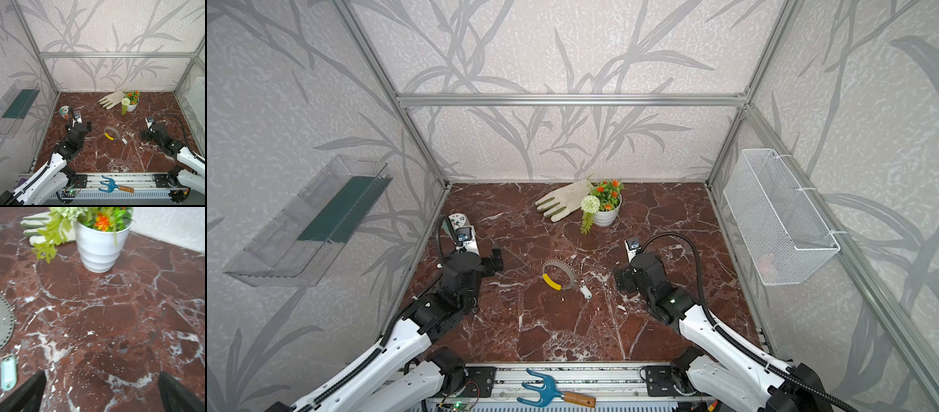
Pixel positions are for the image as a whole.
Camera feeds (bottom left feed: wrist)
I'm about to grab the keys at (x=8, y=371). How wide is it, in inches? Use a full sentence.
The true width of the keys at (x=8, y=371) is 1.0 in.
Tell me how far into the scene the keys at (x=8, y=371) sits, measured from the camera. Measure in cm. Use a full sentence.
From the lens, the keys at (x=8, y=371) is about 19.7 cm away.
